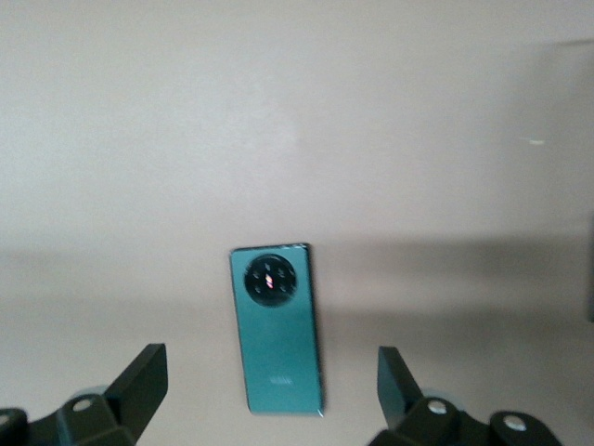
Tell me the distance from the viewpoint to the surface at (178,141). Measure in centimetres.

Close to 32 cm.

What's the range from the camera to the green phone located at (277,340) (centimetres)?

32 cm, roughly.

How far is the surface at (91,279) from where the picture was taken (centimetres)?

About 35 cm.

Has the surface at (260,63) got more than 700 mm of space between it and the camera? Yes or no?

No.

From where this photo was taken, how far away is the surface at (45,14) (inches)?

13 in from the camera.

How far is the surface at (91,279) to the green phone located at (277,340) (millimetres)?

About 194 mm.

